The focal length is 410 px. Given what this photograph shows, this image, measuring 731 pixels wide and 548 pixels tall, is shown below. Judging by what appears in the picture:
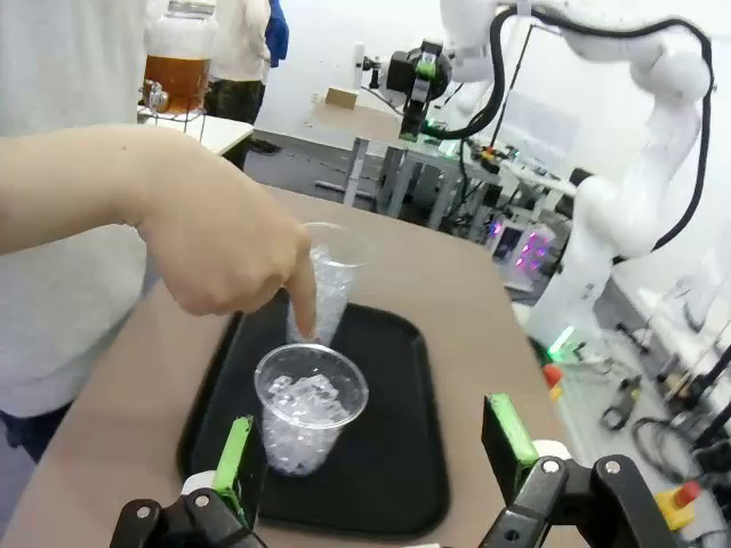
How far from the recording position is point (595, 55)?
566 millimetres

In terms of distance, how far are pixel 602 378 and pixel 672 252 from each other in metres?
2.71

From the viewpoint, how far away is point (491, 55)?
57.6 cm

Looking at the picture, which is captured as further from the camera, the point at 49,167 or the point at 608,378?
the point at 608,378

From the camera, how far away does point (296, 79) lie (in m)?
3.67

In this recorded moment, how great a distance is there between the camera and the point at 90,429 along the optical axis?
32.1 centimetres

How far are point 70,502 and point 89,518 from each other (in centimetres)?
2.4

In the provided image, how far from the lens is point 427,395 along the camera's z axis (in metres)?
0.49

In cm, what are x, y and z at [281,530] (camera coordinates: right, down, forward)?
(-8.1, 20.4, 31.4)

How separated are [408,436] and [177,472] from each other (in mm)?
248

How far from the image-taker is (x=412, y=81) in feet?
1.80

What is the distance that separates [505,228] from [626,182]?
2132 millimetres

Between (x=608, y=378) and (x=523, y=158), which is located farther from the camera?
(x=523, y=158)

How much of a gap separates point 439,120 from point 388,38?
124.4cm

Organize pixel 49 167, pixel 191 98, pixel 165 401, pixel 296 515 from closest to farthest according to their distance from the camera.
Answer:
pixel 49 167 < pixel 296 515 < pixel 165 401 < pixel 191 98

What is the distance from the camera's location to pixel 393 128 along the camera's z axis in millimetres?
2727

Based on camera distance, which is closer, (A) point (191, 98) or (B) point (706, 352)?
(A) point (191, 98)

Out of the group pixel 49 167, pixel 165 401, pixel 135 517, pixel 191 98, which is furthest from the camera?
pixel 191 98

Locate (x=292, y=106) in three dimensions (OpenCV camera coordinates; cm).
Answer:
(-82.3, -192.1, 383.6)

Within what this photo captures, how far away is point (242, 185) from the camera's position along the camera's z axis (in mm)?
230

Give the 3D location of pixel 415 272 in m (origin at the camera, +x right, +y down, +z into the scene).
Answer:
(0.076, -0.044, 0.761)

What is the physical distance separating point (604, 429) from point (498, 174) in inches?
80.32

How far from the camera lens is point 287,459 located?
13.41 inches
